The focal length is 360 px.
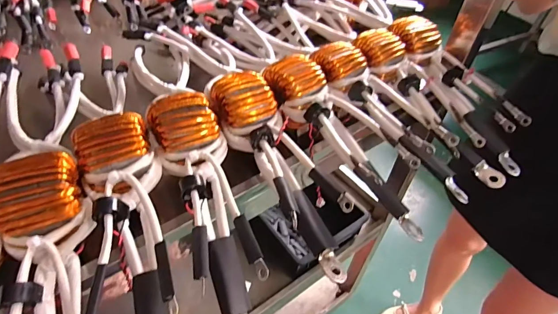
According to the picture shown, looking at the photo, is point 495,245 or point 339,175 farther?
point 495,245

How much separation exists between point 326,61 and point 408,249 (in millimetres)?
1160

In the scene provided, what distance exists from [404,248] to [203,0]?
1185 mm

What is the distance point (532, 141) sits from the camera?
0.63 m

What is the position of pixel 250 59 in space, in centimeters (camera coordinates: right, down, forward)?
(-3.7, -13.0, 47.1)

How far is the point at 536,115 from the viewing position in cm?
61.5

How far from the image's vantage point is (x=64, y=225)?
0.29 meters

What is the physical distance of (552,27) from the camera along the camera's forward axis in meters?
0.58

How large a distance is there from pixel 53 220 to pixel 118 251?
0.06 meters

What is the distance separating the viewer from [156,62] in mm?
604

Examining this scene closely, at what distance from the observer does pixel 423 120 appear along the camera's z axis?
392mm

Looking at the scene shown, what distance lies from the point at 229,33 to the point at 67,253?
1.278ft

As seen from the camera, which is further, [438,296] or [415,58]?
[438,296]

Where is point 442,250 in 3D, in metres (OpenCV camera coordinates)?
(0.458, 0.262, 1.003)

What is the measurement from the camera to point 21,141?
324 millimetres

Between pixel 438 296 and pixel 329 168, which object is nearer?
pixel 329 168

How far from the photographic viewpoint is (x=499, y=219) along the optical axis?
2.398 feet

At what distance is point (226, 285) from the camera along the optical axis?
1.036 feet

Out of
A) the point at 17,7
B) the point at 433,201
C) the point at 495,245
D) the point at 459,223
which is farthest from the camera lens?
the point at 433,201

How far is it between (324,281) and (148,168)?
0.96 metres

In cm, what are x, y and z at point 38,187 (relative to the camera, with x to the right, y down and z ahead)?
(-19.6, 2.5, 28.9)

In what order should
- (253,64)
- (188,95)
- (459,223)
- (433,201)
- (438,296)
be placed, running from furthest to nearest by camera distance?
1. (433,201)
2. (438,296)
3. (459,223)
4. (253,64)
5. (188,95)

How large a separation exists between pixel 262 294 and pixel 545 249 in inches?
21.43
